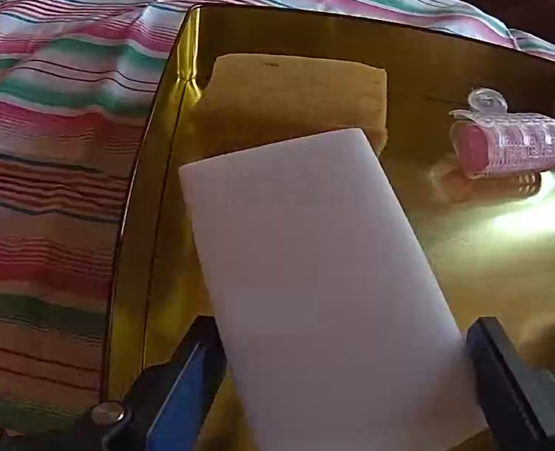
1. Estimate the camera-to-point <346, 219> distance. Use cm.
About 12.1 cm from the camera.
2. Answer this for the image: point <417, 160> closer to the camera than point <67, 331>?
no
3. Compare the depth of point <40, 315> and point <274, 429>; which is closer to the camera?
The closer one is point <274, 429>.
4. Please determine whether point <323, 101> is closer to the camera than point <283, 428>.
no
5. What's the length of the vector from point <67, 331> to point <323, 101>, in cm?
Estimated: 14.1 cm.
